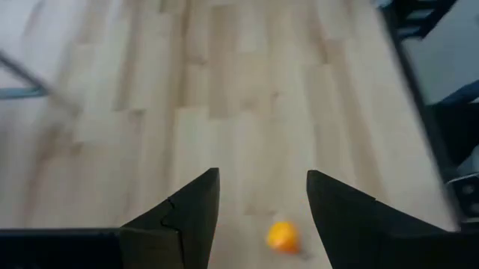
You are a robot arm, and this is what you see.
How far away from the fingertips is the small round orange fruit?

15.2 cm.

